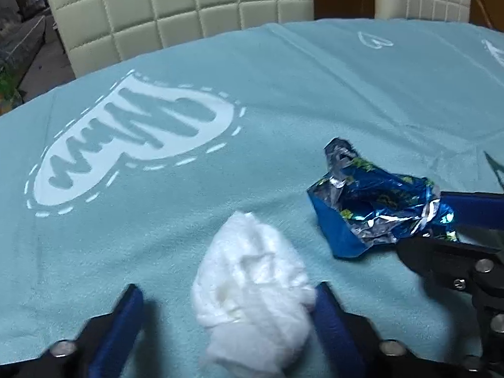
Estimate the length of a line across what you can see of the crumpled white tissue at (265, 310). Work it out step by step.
Real size ≈ 4.4 cm
Edges: (191, 296), (309, 319)
Apparent size = √((309 − 191)² + (319 − 296)²) = 120 px
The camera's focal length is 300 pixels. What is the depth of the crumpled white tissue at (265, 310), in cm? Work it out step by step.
Distance = focal length × real size ÷ apparent size = 300 × 4.4 ÷ 120 = 11.0 cm
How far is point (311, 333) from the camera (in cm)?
11.3
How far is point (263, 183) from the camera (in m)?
0.161
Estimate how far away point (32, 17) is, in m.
3.274
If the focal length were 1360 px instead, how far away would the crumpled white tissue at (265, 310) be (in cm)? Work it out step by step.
Distance = focal length × real size ÷ apparent size = 1360 × 4.4 ÷ 120 = 49.9 cm
